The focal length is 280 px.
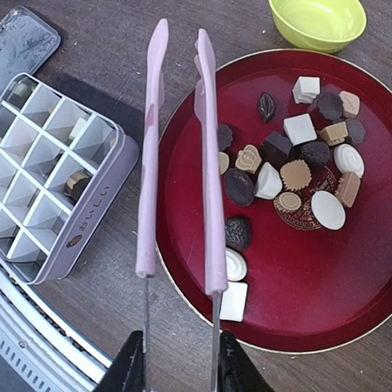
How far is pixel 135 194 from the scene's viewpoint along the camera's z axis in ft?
0.921

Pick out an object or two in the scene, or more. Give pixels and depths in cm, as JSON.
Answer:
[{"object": "plate", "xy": [369, 294], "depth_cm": 23.6}]

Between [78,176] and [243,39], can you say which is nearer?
[78,176]

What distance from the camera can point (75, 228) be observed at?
0.245 meters

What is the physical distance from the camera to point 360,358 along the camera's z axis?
0.229m

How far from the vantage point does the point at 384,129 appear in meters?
0.254

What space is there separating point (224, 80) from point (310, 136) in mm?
106

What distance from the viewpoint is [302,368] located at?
0.236 meters

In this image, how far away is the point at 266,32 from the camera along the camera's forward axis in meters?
0.289

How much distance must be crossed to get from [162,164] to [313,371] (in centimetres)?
26.8

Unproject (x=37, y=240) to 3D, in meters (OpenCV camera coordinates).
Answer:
(-0.152, 0.043, 0.233)

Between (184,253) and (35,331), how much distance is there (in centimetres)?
22.0

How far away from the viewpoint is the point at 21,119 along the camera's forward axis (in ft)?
0.856

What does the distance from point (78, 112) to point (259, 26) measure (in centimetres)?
24.1

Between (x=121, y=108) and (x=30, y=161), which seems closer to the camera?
(x=30, y=161)

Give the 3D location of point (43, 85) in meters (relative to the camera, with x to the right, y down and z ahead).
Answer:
(-0.170, -0.125, 0.261)

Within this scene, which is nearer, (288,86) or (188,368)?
(188,368)

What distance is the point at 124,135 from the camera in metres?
0.241
